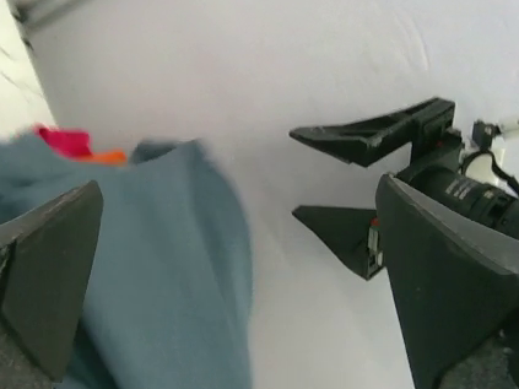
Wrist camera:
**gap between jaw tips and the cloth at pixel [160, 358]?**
138 mm

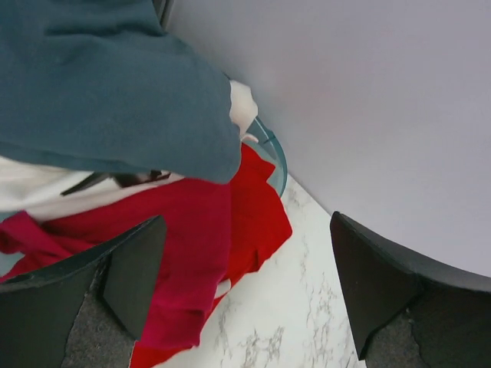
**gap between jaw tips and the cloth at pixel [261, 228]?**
249 mm

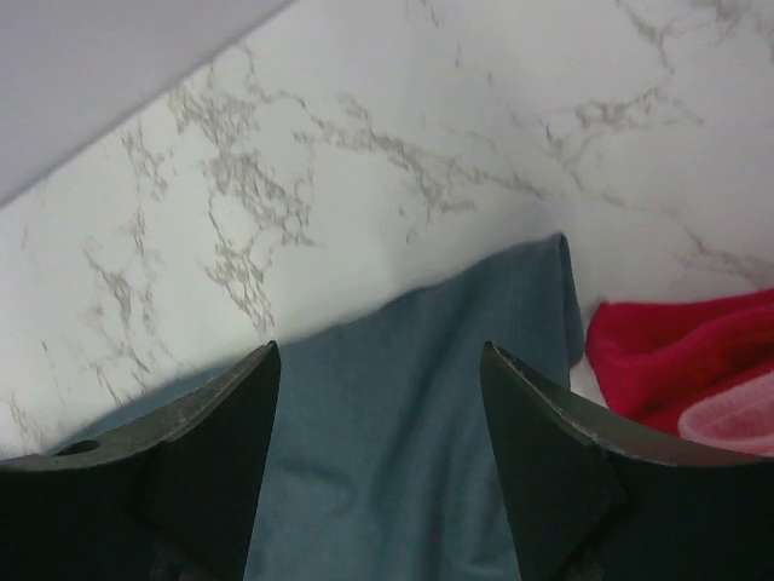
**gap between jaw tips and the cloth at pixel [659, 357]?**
89 mm

